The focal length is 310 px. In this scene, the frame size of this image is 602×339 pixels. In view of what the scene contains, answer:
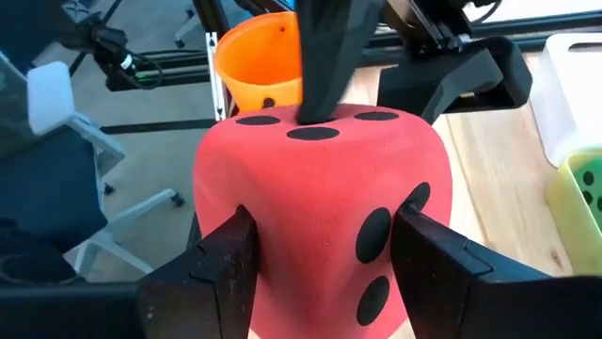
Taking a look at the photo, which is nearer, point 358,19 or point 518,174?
point 358,19

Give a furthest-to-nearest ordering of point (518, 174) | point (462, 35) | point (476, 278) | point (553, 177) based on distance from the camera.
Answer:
1. point (518, 174)
2. point (553, 177)
3. point (462, 35)
4. point (476, 278)

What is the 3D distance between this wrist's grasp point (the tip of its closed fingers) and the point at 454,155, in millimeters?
374

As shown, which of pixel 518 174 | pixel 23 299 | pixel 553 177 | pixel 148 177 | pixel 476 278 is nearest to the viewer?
pixel 23 299

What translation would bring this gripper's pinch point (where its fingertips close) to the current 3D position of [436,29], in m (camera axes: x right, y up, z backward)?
(0.050, 0.080, -0.025)

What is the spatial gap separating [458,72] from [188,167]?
1.38m

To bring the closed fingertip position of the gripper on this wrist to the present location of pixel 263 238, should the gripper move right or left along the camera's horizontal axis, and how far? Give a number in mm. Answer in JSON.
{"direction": "left", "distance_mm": 21}

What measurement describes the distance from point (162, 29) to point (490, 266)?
7.517 feet

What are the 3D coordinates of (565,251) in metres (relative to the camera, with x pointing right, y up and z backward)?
(0.300, -0.094, -0.340)

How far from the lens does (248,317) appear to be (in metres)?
0.09

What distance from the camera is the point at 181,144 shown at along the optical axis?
4.775ft

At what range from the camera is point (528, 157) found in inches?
15.92

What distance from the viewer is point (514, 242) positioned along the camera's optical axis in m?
0.35

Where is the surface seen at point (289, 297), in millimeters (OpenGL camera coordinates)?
(-3, -37, -87)

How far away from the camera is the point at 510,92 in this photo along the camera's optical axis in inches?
6.09

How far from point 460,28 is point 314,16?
8.3 centimetres

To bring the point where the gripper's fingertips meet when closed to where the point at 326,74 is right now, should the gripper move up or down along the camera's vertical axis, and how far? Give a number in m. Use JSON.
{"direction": "up", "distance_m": 0.045}

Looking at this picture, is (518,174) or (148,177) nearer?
(518,174)

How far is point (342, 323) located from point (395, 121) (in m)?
0.06

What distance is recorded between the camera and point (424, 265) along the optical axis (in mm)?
77

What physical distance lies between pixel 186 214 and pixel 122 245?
276 millimetres

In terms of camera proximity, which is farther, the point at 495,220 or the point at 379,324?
the point at 495,220

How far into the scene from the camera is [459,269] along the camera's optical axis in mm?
64

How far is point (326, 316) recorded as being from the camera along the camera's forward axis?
0.282ft

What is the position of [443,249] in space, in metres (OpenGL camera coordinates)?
(0.033, -0.019, -0.071)

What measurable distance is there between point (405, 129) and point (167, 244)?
126.5 cm

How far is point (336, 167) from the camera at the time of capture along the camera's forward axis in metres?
0.08
